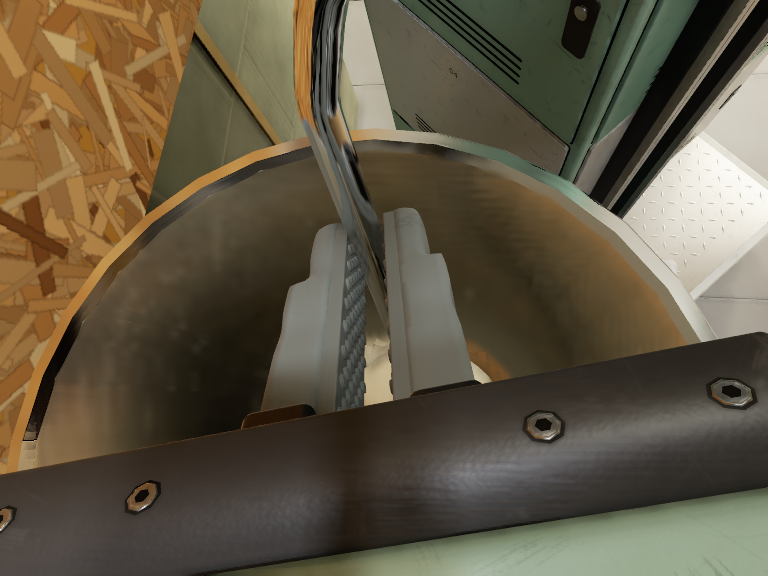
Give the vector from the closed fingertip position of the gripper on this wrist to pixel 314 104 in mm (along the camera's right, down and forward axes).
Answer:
(-12, -26, -46)

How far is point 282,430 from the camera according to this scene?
6.8 cm

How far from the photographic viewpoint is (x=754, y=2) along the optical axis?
14.12 inches

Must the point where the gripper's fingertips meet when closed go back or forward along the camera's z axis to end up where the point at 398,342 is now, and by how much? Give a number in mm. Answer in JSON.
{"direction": "back", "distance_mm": 55}

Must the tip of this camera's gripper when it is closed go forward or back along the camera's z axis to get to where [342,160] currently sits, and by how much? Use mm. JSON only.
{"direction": "back", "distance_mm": 33}

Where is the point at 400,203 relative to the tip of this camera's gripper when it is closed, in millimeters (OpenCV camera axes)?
(10, -21, 48)

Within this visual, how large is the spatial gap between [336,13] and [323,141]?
0.028 metres

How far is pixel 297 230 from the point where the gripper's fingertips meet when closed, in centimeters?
7.1

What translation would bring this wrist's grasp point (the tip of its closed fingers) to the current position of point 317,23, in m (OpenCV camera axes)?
(-0.009, -0.036, -0.059)

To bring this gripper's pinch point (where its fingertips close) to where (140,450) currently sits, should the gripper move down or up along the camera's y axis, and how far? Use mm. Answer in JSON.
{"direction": "down", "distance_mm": 36}

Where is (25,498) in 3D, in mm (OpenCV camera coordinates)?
(-49, 29, 69)

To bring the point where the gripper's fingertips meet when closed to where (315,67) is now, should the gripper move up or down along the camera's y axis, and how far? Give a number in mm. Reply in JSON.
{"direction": "up", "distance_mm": 31}

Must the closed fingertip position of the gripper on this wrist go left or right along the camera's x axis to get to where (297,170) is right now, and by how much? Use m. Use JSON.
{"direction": "left", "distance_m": 0.027}

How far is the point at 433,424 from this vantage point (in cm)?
6.2

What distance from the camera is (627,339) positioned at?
171 millimetres

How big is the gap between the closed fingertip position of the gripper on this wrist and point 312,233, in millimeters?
73

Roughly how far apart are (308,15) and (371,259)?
0.227ft

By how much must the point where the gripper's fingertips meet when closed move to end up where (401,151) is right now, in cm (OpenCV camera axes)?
(0.9, -3.2, 1.5)

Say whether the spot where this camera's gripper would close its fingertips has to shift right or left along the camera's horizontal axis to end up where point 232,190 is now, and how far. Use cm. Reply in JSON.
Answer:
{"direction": "left", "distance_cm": 5.0}
